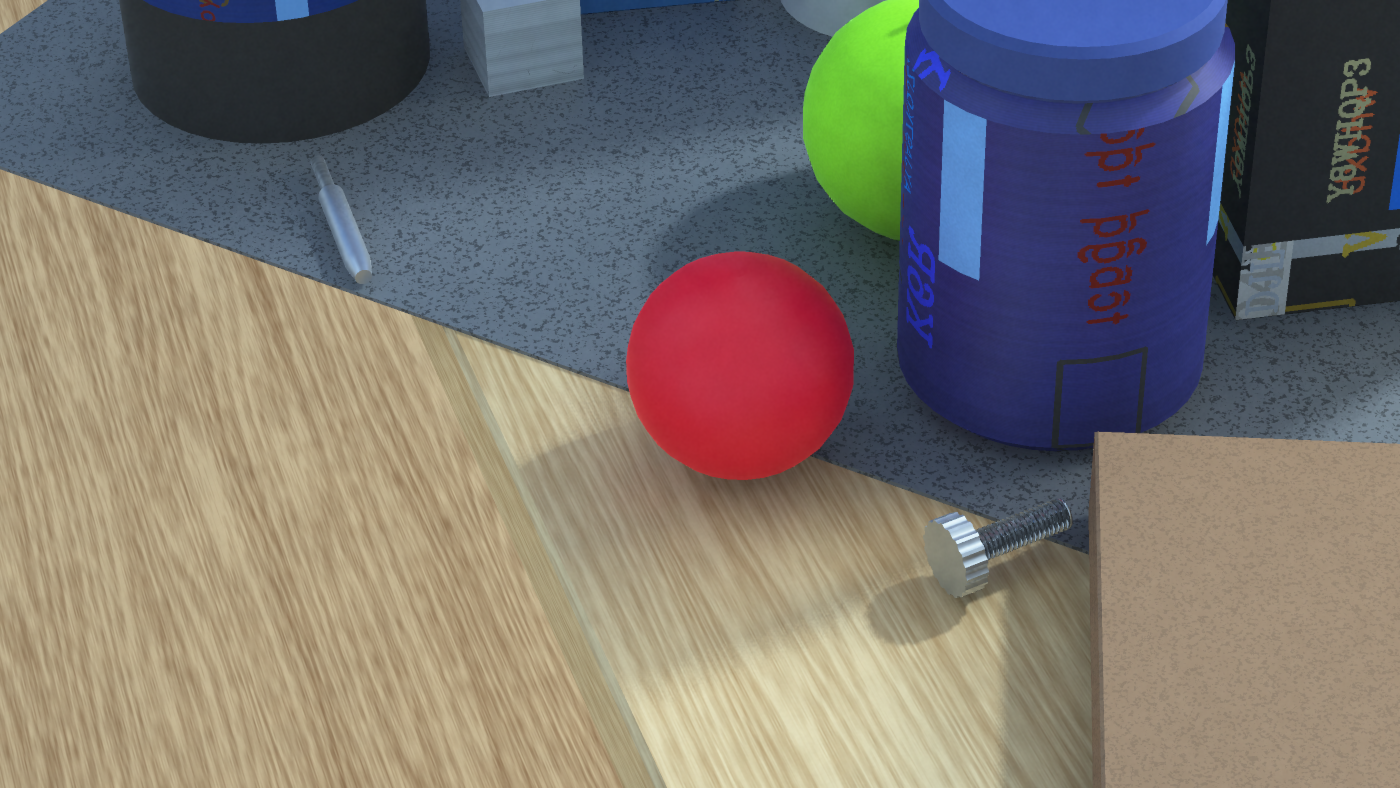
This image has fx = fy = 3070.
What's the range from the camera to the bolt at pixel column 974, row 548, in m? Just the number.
0.705

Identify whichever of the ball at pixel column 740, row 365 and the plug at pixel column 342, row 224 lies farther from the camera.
plug

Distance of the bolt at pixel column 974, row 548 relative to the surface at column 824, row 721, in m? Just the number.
0.055

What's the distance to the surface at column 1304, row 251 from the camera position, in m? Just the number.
0.786

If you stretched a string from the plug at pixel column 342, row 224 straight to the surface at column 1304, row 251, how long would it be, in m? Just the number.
0.255

